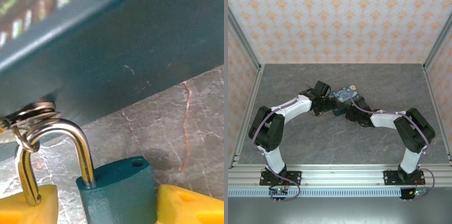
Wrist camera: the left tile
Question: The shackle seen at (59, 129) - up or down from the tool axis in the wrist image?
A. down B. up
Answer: B.

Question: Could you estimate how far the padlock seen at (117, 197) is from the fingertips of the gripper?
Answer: 1.3 centimetres

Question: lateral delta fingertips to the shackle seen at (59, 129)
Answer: Left by 1.4 centimetres

